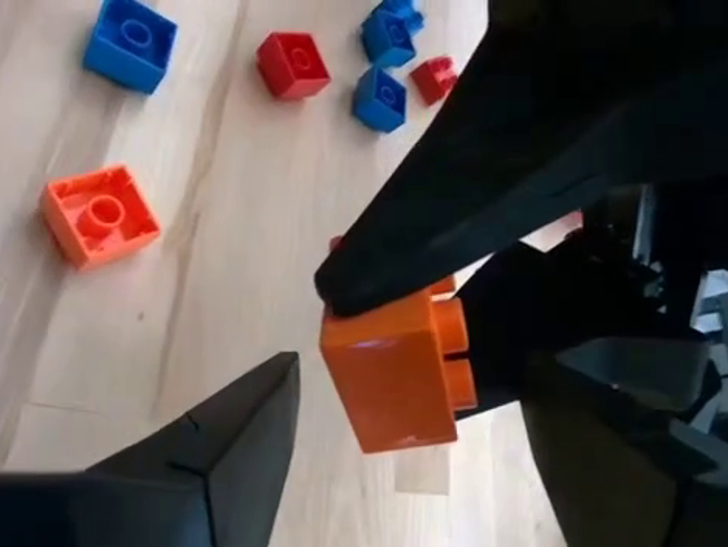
If the blue block @ (129, 51) and the red block @ (290, 62) were swept leftward together in the camera's view, which of the blue block @ (129, 51) or the red block @ (290, 62) would be at the back, liable to be bumped from behind?
the red block
Suppose you list the objects from nearest to farthest relative to the camera. Is the blue block @ (129, 51) listed earlier than the blue cube @ (386, 37)?
yes
If you numbered the blue cube @ (386, 37) and the blue block @ (129, 51) from left to right, which would get number 1: the blue block @ (129, 51) or the blue cube @ (386, 37)?
the blue block
Is it correct to say that the blue cube @ (386, 37) sits farther from the camera than the small orange block @ (95, 206)?
yes
If a scanner bar swept this photo starting at its right side, which would it pass over later, the small orange block @ (95, 206) or the red block @ (290, 62)?
the small orange block
